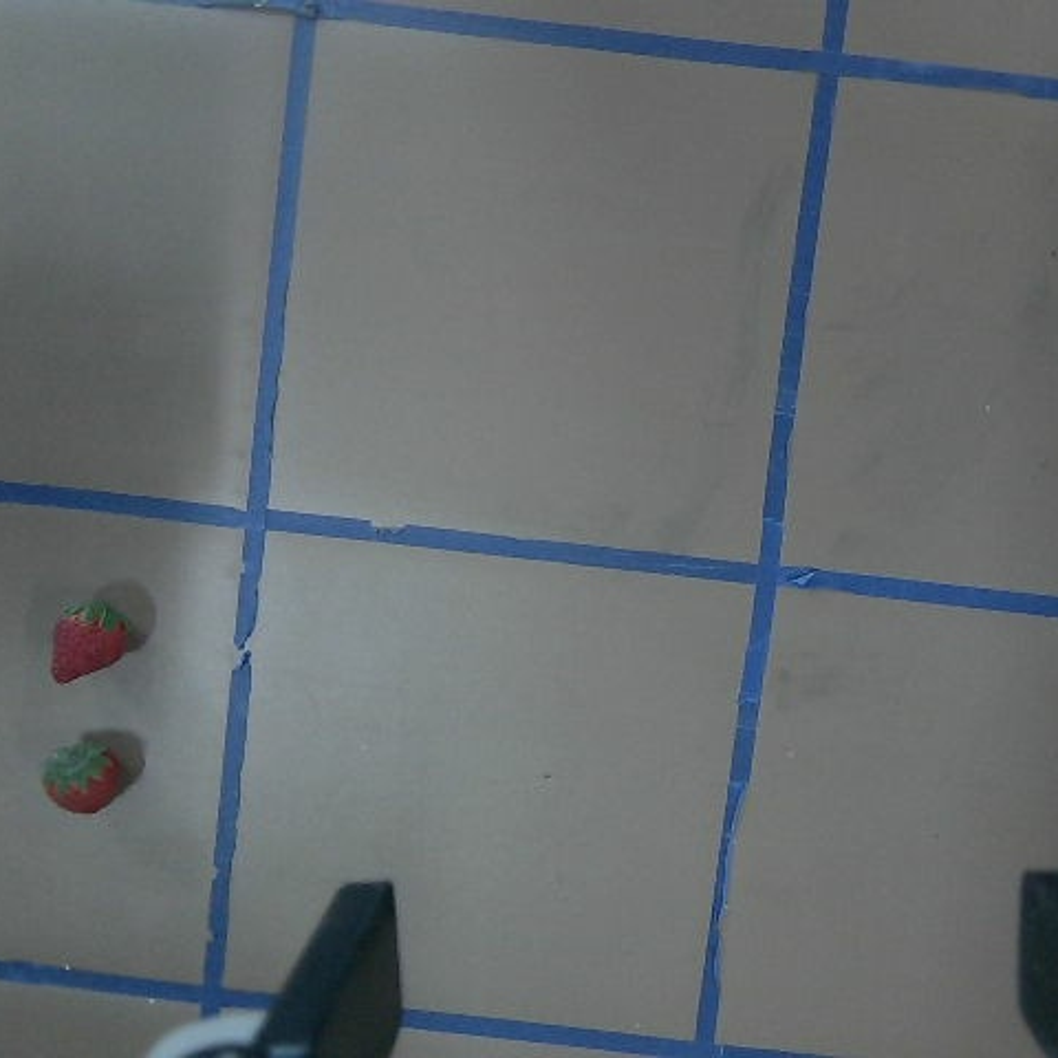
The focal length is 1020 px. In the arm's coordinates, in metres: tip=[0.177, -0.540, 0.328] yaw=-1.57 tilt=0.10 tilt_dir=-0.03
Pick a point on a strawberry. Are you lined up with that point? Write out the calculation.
Strawberry: pixel (89, 633)
Spot straight below the gripper: (657, 648)
Gap right in the image ≈ -0.256 m
Gap up in the image ≈ 0.016 m
Image right, in the arm's axes = (cos(yaw), sin(yaw)) = (cos(-1.57), sin(-1.57)) = (0.001, -1.000)
Image up, in the arm's axes = (-sin(yaw), cos(yaw)) = (1.000, 0.001)
Move = gap right · image right + gap up · image up = -0.256 · (0.001, -1.000) + 0.016 · (1.000, 0.001) = (0.016, 0.256) m
Goal = tip + move = (0.177, -0.540) + (0.016, 0.256) = (0.193, -0.284) m
Length of the move = √(0.016² + 0.256²) = 0.256 m
Lined up (within 0.02 m)? 0.256 ≥ 0.02, so no
